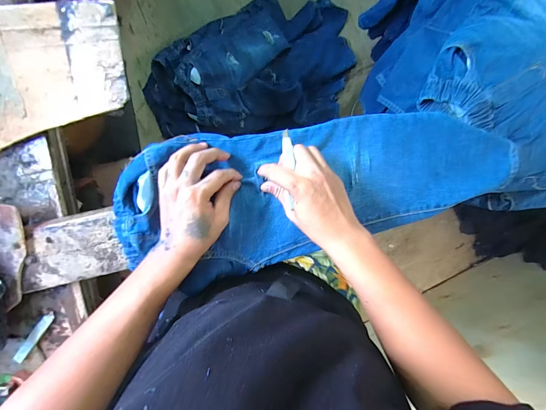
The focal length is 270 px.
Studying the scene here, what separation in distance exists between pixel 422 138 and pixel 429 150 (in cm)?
2.2

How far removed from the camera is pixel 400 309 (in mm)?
318

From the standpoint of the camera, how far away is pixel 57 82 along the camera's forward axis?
389 millimetres

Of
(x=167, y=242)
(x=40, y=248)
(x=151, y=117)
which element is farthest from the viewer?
(x=151, y=117)

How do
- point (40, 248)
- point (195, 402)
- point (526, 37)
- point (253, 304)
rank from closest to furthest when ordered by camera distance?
1. point (195, 402)
2. point (253, 304)
3. point (40, 248)
4. point (526, 37)

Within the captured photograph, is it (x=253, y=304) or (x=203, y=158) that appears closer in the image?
(x=253, y=304)

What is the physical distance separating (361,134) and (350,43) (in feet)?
3.742

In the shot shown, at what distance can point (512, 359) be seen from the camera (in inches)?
38.91

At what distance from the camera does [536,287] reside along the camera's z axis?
1195 mm

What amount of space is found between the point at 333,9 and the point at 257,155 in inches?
48.10

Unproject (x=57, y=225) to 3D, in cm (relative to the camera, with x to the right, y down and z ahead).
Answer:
(-31.6, 3.0, 40.0)

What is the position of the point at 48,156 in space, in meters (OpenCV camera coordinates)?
(-0.341, -0.074, 0.416)

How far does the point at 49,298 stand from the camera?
43.1cm

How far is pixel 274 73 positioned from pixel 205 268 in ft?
3.112

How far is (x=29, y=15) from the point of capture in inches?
15.01

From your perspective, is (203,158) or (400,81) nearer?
(203,158)

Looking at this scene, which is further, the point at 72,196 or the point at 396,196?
the point at 72,196

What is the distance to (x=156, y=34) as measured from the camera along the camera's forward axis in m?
1.176

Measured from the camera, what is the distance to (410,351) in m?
0.309

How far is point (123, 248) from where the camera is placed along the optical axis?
1.348 ft

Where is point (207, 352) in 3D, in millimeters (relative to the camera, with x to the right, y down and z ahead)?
(-54, 121, 224)

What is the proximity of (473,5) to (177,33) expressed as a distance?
3.593 ft

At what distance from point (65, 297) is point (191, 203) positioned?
29.2 centimetres
